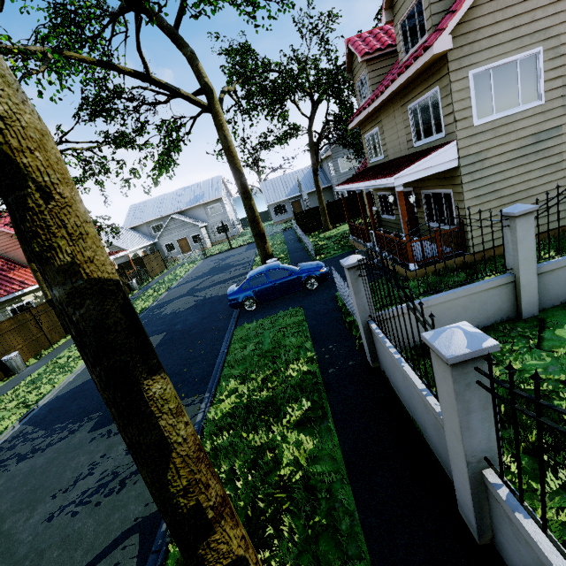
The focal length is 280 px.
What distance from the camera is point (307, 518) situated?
3830 mm

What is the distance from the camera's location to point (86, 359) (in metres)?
2.22

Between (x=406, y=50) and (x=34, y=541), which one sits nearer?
(x=34, y=541)

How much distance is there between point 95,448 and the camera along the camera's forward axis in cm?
674

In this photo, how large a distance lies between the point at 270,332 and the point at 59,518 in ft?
20.5

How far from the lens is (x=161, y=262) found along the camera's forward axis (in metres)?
33.2

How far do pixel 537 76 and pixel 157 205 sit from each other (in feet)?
145

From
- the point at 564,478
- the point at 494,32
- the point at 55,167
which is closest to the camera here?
the point at 55,167

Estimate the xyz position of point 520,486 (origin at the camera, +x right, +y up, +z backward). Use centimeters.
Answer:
(184, -158, -220)

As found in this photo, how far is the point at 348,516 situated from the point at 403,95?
1225 centimetres

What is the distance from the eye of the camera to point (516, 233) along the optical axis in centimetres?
546

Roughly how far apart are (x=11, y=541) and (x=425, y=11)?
600 inches

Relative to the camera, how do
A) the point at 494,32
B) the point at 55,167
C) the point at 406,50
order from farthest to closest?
the point at 406,50 → the point at 494,32 → the point at 55,167

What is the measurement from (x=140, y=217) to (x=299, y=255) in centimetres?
3292

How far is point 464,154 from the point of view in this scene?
8.31 meters

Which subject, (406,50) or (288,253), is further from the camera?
(288,253)

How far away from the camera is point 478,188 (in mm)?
8617

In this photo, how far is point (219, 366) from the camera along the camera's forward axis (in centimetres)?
852

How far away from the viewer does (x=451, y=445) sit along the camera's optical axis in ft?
9.64

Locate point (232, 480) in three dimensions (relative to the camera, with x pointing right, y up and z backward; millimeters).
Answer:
(-860, -3342, -4785)

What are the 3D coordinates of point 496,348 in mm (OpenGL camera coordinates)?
(1732, -534, -2295)

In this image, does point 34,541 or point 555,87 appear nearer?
point 34,541

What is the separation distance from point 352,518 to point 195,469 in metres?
2.41
